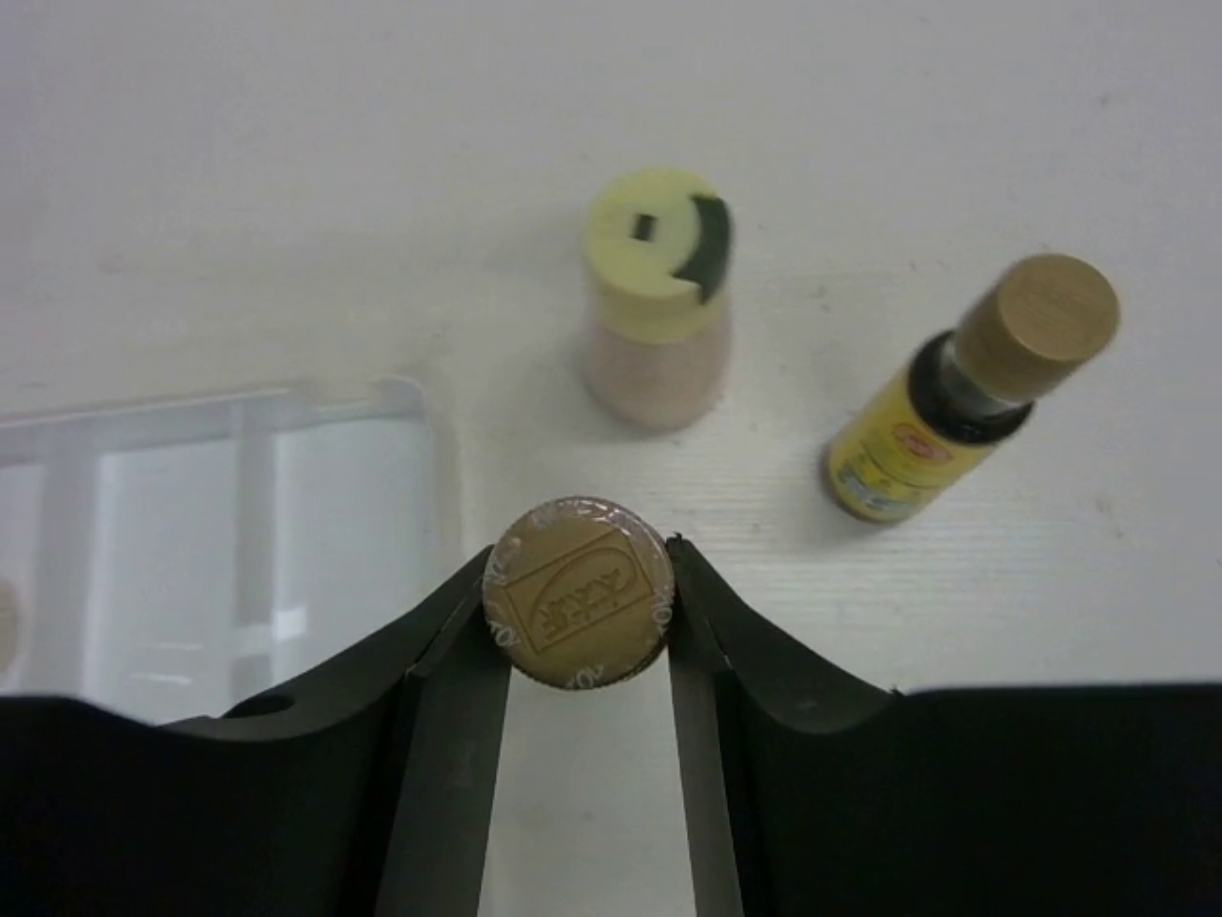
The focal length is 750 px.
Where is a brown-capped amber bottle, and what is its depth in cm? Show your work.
Position in the image: (577, 595)
Opposite edges: (578, 497), (578, 688)
Size in the image = 688 - 497 = 191 px
Physical size ≈ 2.8 cm
Distance = focal length * physical size / size in the image = 750 * 2.8 / 191 = 11.0 cm
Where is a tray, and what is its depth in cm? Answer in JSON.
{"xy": [251, 405], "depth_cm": 30.5}
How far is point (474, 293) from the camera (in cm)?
34.8
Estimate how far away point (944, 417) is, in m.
0.211
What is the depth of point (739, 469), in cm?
32.0
